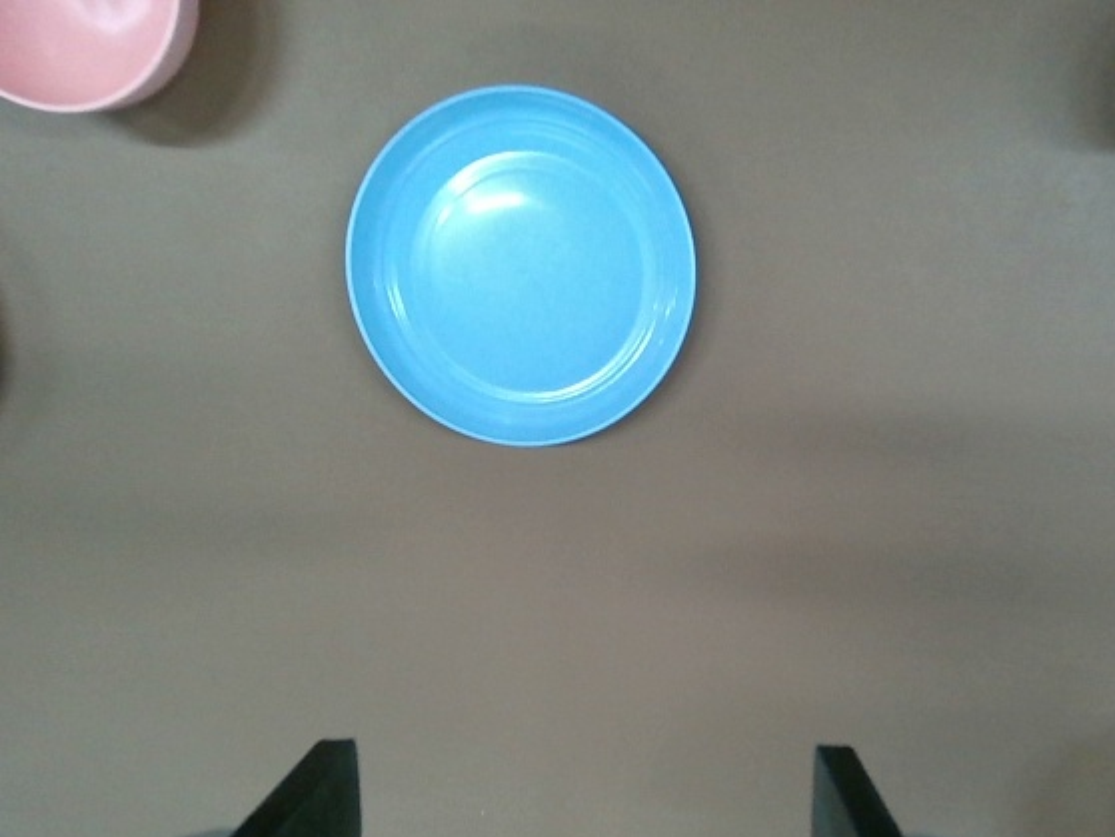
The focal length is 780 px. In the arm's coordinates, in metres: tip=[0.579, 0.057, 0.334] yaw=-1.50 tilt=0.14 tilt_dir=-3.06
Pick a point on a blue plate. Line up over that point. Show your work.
Blue plate: at (522, 268)
Spot straight below the gripper: (620, 440)
Error right in the picture ≈ -0.056 m
Error up in the picture ≈ 0.105 m
Picture right, in the arm's axes = (cos(yaw), sin(yaw)) = (cos(-1.50), sin(-1.50)) = (0.071, -0.997)
Picture up, in the arm's axes = (-sin(yaw), cos(yaw)) = (0.997, 0.071)
Move = error right * picture right + error up * picture up = -0.056 * (0.071, -0.997) + 0.105 * (0.997, 0.071) = (0.101, 0.063) m
Goal = tip + move = (0.579, 0.057) + (0.101, 0.063) = (0.680, 0.120) m
Distance to move = sqrt(0.101^2 + 0.063^2) = 0.119 m
Lined up already (within 0.02 m)? 0.119 >= 0.02, so no
